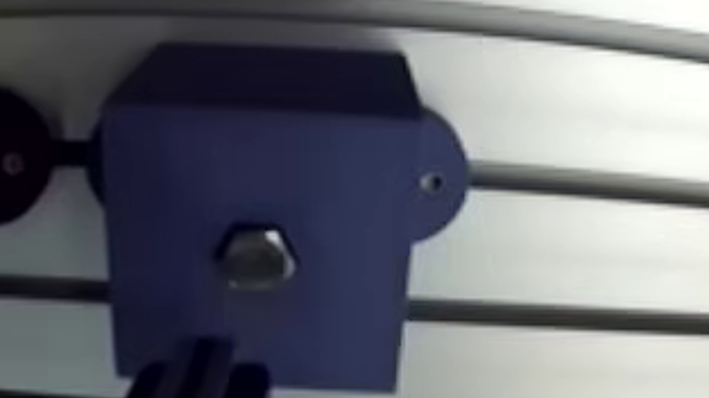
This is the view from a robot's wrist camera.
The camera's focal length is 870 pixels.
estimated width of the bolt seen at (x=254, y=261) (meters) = 0.018
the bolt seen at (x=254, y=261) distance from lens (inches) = 8.1
